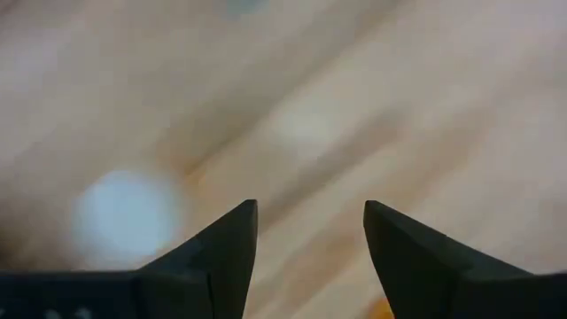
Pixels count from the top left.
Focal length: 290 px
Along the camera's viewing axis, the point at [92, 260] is 20.0 cm out.
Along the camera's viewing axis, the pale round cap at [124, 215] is 20.1 cm out.
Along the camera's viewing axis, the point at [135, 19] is 18.8 cm out.
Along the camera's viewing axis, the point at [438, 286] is 6.3 cm out.
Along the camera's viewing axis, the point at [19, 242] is 18.9 cm out.
